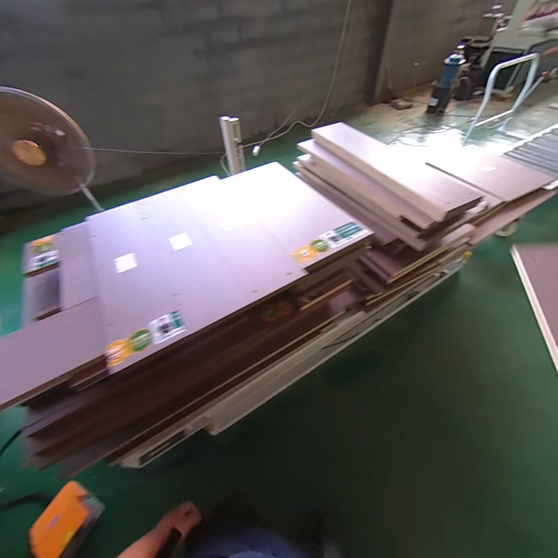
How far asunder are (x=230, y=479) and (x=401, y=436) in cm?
96.8

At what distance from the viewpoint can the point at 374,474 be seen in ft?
4.208

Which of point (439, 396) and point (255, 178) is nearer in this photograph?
point (255, 178)

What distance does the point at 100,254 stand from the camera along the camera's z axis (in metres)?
0.714

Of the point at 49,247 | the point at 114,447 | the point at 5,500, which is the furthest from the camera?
the point at 5,500

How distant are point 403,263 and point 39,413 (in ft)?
3.553

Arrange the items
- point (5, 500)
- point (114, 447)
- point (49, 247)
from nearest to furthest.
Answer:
point (114, 447) → point (49, 247) → point (5, 500)

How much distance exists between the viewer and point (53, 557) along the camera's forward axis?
0.922 metres

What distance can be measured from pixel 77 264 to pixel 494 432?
1.874 meters

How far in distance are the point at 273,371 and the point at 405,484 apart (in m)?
0.907

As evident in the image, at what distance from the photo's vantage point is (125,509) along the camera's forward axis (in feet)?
3.951

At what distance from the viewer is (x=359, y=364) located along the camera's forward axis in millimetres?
1494

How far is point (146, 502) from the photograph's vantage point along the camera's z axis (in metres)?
1.246

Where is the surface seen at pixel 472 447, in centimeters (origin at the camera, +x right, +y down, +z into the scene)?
(90.7, 79.1, 114.5)

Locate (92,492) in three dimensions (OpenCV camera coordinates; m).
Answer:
(-0.896, 1.028, 1.170)

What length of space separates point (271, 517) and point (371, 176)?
66.68 inches

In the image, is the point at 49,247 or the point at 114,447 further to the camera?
the point at 49,247

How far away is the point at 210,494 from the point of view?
1316mm

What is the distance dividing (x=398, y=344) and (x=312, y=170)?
1.103 metres

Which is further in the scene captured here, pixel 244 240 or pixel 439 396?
pixel 439 396

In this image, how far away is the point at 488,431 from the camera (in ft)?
3.923

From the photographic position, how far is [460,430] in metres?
1.199

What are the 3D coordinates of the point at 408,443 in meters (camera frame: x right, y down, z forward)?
(0.675, 0.856, 1.268)
